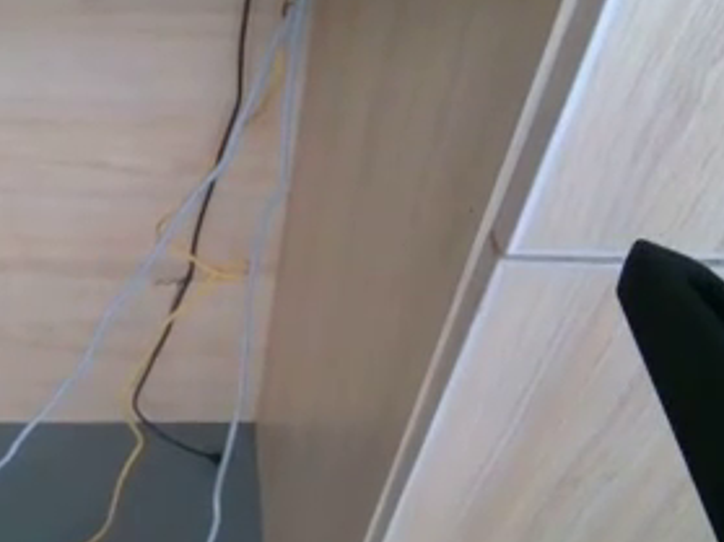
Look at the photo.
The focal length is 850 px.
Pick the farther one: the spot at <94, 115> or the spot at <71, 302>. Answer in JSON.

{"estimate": "spot at <71, 302>"}

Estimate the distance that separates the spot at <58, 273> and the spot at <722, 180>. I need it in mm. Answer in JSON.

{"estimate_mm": 784}

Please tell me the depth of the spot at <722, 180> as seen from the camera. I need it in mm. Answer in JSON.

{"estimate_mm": 386}

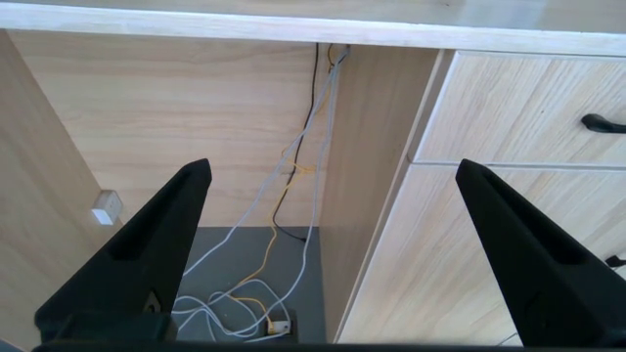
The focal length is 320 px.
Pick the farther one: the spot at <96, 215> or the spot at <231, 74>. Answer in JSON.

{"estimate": "spot at <96, 215>"}

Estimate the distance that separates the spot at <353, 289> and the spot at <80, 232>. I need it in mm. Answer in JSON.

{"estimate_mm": 852}

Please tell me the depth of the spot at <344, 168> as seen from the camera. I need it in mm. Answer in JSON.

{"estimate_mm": 725}

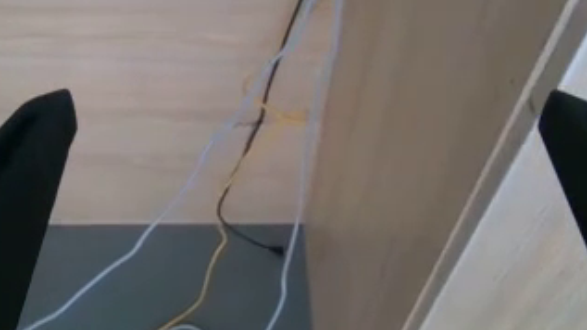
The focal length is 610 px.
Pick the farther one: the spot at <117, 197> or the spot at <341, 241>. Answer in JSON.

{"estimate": "spot at <117, 197>"}

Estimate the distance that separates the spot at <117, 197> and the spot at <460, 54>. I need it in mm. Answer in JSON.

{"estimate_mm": 834}

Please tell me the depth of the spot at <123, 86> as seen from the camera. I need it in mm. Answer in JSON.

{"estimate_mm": 950}

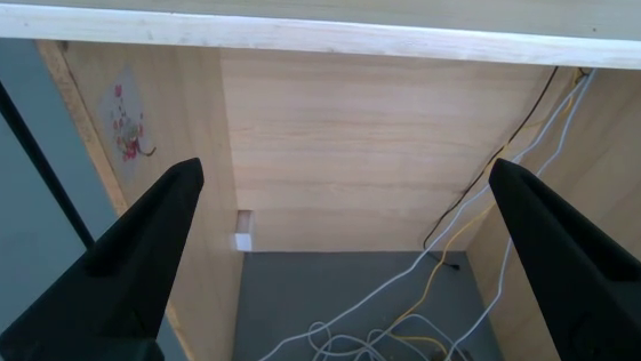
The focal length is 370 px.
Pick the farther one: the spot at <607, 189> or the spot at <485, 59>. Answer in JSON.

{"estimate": "spot at <607, 189>"}

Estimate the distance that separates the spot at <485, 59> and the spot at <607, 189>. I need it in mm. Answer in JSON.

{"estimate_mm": 690}

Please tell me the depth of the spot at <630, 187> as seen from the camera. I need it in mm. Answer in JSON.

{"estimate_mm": 692}

